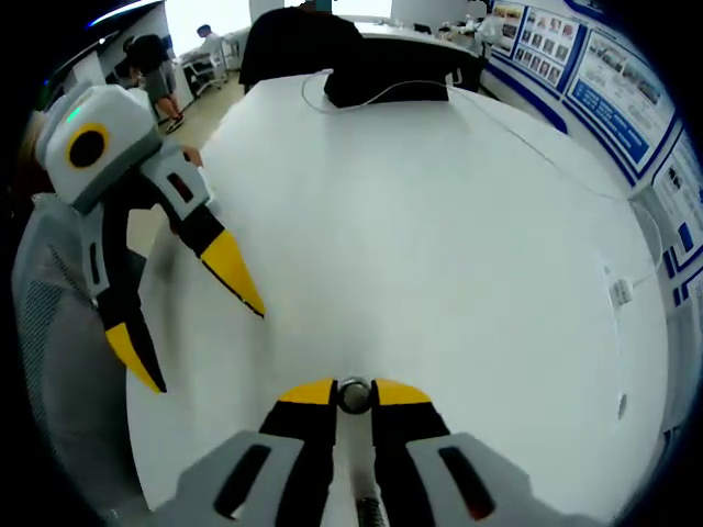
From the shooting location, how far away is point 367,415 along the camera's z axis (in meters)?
0.129

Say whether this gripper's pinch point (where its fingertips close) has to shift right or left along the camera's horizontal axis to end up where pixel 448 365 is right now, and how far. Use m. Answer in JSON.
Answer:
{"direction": "right", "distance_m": 0.061}

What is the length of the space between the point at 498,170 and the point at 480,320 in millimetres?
208

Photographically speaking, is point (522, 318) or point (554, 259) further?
point (554, 259)

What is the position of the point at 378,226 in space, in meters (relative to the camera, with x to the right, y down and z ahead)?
(0.019, -0.037, 0.190)

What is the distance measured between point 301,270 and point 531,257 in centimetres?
21.9

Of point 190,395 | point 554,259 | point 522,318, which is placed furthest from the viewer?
point 554,259

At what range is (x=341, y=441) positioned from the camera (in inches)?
4.73

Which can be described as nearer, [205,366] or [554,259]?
[205,366]

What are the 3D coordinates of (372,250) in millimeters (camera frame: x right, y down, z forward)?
(13, -16, 180)

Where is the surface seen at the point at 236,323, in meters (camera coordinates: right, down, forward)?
(-0.087, 0.038, 0.150)

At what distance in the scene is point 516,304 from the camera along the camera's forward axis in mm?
164

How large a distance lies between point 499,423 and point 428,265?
0.466ft

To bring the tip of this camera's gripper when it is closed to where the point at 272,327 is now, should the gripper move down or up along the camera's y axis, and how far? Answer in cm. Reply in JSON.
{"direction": "up", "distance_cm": 2.2}

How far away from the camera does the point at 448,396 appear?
13.4cm

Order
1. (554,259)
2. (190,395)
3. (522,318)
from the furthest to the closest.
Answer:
(554,259)
(522,318)
(190,395)

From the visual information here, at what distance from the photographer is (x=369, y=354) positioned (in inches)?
5.78

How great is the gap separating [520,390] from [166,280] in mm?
319

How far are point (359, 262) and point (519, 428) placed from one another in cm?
19.4

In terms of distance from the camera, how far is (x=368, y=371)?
14.2 centimetres

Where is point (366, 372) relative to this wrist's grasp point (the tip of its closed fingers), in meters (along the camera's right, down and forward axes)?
(0.003, 0.004, 0.016)

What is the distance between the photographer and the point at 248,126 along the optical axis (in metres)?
0.265

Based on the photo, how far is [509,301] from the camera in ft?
0.543

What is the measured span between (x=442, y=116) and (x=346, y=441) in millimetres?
423

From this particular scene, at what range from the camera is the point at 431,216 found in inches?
7.78

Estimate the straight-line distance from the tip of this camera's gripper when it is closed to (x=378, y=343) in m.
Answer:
0.030

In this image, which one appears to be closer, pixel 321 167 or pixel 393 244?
pixel 393 244
